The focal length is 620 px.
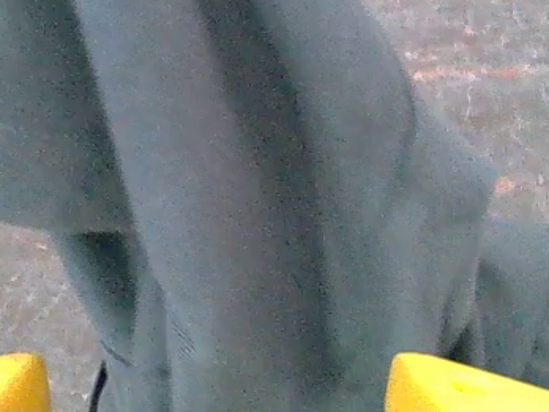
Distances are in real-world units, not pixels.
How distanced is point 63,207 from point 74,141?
0.013 metres

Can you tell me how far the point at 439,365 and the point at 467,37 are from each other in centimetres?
41.9

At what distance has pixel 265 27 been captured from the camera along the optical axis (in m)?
0.103

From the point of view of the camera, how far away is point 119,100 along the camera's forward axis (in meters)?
0.092

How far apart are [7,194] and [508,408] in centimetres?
8.2

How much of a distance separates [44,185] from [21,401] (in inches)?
1.47

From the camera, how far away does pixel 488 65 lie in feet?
1.442

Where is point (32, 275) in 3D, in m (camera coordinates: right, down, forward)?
(-0.170, 0.049, 0.422)

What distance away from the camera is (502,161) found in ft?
1.269

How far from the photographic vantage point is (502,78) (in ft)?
1.406

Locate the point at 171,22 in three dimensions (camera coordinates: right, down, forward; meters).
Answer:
(-0.016, -0.028, 0.093)

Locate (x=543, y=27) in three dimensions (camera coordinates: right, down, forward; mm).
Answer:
(192, -128, 450)

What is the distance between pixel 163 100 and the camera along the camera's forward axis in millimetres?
95

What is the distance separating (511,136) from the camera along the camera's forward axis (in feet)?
1.300

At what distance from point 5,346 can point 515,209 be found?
0.322 meters

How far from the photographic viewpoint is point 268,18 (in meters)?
0.102

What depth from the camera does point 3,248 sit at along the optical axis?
0.444 meters

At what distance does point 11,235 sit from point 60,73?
39.3 cm
